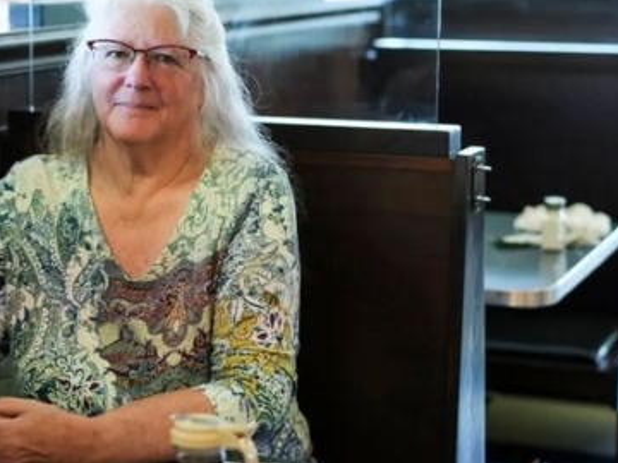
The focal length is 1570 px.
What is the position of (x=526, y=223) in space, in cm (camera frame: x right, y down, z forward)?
(52, -2, 381)

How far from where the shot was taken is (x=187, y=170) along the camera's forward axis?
7.86 ft

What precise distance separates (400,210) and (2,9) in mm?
2106

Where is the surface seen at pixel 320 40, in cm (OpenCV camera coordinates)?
(3, -47, 389)

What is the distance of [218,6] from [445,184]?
707 mm

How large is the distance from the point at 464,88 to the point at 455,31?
0.82m

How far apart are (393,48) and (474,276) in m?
0.73

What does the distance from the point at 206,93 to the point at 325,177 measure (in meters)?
0.28

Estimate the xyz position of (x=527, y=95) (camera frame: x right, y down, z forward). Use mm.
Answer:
(593, -370, 4269)

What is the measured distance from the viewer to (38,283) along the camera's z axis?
7.64 ft

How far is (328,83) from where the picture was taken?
12.3 feet

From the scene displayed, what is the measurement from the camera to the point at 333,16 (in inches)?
155

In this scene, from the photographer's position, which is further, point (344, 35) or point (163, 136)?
point (344, 35)

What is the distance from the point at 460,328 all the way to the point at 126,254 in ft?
1.88

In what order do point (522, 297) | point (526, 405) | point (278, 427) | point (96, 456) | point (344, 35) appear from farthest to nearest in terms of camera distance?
point (526, 405) → point (344, 35) → point (522, 297) → point (278, 427) → point (96, 456)

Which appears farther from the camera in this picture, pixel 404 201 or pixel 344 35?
pixel 344 35

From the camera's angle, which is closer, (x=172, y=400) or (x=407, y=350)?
(x=172, y=400)

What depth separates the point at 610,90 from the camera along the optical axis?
4.09 m

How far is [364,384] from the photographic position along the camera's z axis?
2.62m

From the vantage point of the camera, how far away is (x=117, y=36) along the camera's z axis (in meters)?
2.37

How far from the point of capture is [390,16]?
3707mm

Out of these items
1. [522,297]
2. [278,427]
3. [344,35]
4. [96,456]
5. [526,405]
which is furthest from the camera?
[526,405]

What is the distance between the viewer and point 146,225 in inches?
92.3
